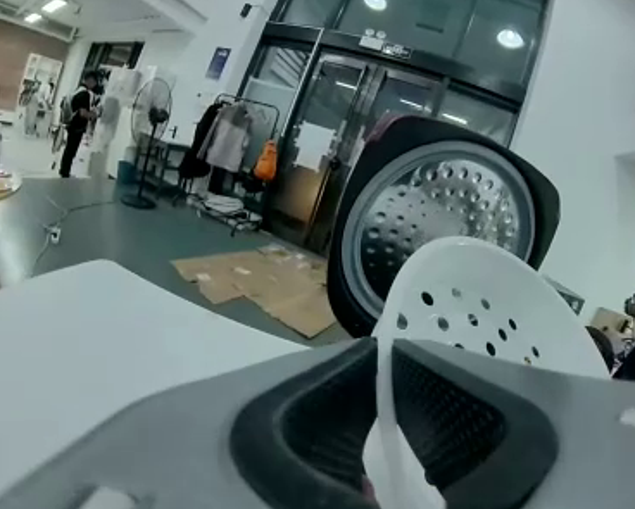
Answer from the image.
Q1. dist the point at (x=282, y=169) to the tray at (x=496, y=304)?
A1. ~129.7 in

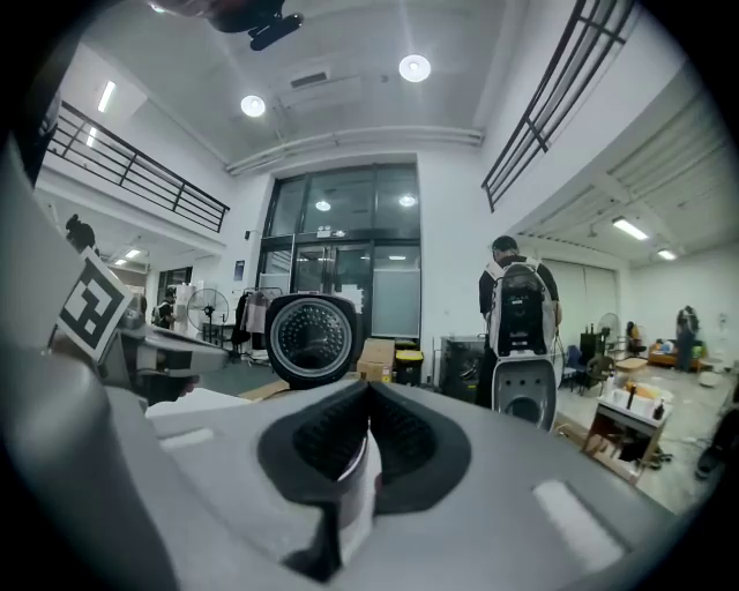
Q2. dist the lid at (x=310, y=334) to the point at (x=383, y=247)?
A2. ~116.7 in

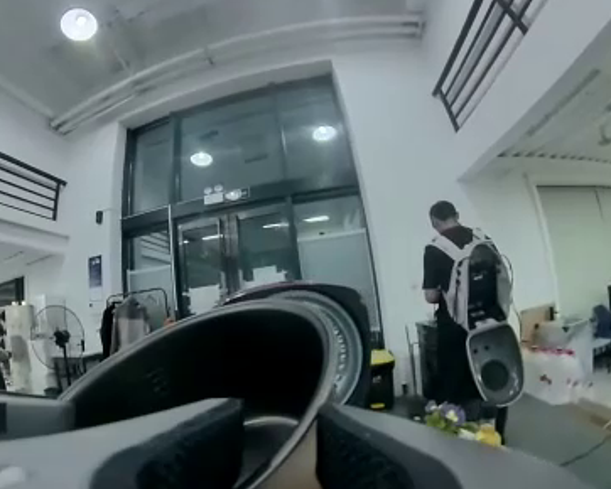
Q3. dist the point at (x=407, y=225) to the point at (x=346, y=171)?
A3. ~40.9 in

